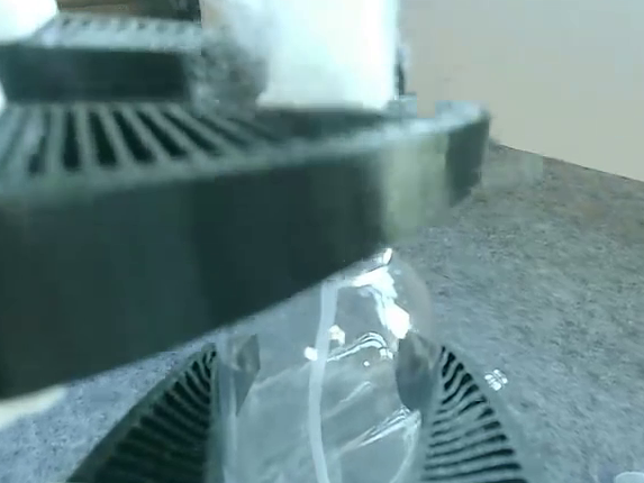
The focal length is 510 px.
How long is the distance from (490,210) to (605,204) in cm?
8.7

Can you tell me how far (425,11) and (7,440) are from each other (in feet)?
1.567

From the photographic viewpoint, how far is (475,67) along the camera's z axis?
0.482 metres

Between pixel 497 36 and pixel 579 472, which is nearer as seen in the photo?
pixel 579 472

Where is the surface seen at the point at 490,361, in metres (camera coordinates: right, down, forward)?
(0.090, 0.064, 0.271)

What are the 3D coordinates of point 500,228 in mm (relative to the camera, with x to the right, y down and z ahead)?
(132, -10, 374)

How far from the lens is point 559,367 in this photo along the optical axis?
265 millimetres

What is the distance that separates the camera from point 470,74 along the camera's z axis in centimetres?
48.9

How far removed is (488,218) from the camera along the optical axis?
0.386 metres

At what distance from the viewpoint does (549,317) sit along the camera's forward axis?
29.6 centimetres

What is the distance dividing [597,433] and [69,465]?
24.3 centimetres

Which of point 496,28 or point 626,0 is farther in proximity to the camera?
point 496,28

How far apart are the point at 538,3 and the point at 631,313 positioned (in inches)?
10.73

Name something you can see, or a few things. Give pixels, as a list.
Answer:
- clear bottle (319, 391)

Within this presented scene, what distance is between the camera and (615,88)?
40.9 cm

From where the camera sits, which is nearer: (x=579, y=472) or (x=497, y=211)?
(x=579, y=472)

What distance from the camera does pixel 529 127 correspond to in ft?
1.538

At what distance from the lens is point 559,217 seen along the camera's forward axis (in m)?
0.383
